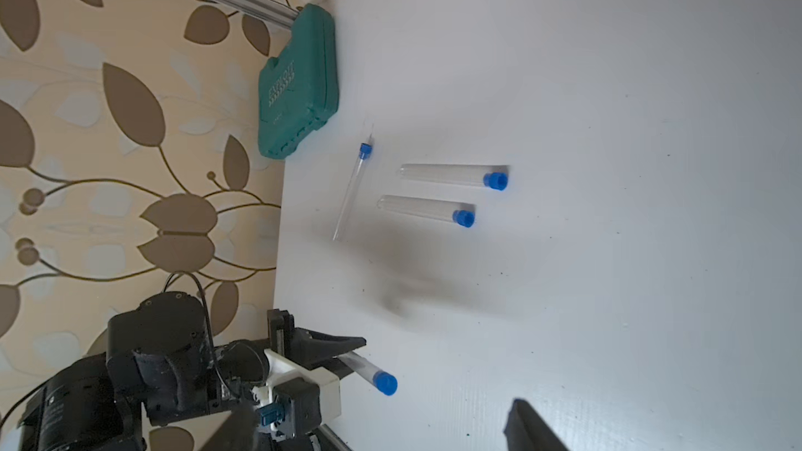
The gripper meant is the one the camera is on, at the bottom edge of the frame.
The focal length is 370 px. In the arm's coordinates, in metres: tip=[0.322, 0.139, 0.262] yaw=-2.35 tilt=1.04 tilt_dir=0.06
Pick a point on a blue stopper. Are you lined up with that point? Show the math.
Blue stopper: pixel (495, 180)
Spot straight below the gripper: (675, 334)
Gap right in the picture ≈ -0.125 m
Gap up in the picture ≈ 0.121 m
Picture right, in the arm's axes = (cos(yaw), sin(yaw)) = (cos(-2.35), sin(-2.35)) = (-0.703, -0.711)
Picture up, in the arm's axes = (-sin(yaw), cos(yaw)) = (0.711, -0.703)
Move = gap right · picture right + gap up · picture up = -0.125 · (-0.703, -0.711) + 0.121 · (0.711, -0.703) = (0.174, 0.004) m
Target = tip + move = (0.322, 0.139) + (0.174, 0.004) = (0.496, 0.143) m
Length of the move = √(0.174² + 0.004²) = 0.174 m
Lined up (within 0.02 m)? 0.174 ≥ 0.02, so no
